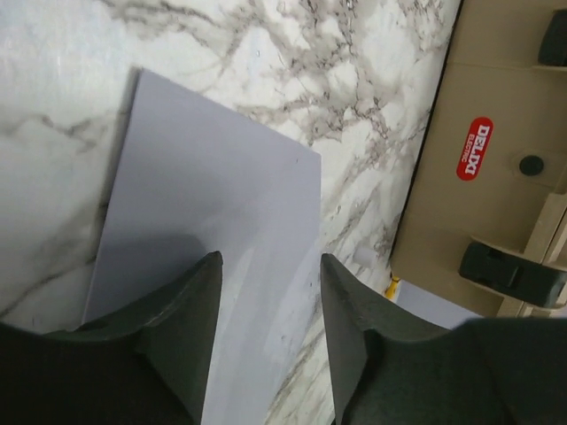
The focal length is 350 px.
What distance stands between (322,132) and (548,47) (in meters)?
0.304

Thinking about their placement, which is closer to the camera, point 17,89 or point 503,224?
point 17,89

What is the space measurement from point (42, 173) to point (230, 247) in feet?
0.310

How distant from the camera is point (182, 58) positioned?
0.118 meters

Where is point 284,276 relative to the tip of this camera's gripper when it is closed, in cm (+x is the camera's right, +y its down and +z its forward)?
(0.6, 2.2, 8.9)

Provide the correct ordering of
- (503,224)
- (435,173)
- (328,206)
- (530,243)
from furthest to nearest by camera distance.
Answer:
(435,173) → (503,224) → (530,243) → (328,206)

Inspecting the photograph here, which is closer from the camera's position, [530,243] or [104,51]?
[104,51]

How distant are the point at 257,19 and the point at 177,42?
43 mm

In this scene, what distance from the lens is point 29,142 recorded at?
0.287ft

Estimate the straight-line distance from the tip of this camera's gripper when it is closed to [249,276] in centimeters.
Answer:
5.4

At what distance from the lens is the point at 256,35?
0.473ft

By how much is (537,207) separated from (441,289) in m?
0.163

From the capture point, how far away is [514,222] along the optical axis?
16.47 inches

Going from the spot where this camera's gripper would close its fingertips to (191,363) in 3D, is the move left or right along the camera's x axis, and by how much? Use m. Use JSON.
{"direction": "left", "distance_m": 0.020}

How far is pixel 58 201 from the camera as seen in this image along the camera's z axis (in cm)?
9.8

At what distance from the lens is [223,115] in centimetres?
14.3

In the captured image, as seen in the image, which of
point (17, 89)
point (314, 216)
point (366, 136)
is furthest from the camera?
point (366, 136)

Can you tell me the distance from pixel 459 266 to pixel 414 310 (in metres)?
0.362

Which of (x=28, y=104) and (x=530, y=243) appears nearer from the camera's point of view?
(x=28, y=104)

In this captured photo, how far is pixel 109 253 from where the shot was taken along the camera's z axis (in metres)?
0.117

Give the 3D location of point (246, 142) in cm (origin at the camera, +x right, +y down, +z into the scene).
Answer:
(-1.8, -3.4, 16.0)

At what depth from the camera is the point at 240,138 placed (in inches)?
6.13

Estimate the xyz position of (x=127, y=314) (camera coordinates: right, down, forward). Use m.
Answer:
(-0.038, 0.023, 0.081)

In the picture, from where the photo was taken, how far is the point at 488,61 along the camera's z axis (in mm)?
404

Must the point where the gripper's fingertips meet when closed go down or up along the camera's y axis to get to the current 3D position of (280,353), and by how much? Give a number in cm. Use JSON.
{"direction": "down", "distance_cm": 9.0}

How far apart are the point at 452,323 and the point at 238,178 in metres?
0.746

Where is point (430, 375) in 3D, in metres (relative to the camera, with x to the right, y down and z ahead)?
(0.019, 0.021, 0.045)
